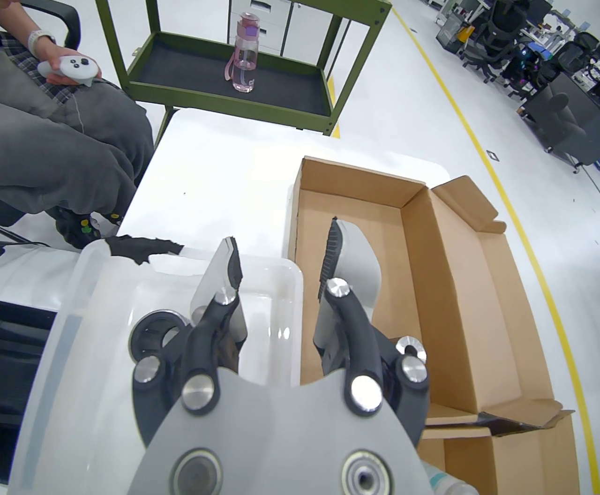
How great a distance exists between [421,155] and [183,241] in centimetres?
175.1

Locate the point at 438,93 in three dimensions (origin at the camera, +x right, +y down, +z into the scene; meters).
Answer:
(1.473, -1.464, 2.156)

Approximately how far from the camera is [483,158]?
1.773 metres

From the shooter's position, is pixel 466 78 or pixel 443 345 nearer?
pixel 443 345

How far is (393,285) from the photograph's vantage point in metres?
0.343

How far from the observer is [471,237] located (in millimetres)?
416

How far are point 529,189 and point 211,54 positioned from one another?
8.337ft

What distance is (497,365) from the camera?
0.975 ft

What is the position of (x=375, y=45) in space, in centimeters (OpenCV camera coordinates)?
(90.8, -212.0, 233.9)

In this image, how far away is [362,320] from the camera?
0.077 m

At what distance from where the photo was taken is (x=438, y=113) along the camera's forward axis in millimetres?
1947

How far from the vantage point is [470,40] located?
2782 mm

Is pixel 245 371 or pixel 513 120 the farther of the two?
pixel 513 120

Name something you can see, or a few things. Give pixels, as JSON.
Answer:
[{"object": "black ring", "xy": [154, 330]}]

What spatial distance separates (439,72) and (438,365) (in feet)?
11.044

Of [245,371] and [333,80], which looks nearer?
[245,371]

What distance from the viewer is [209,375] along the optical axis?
6.1 centimetres

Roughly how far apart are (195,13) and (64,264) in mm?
2448
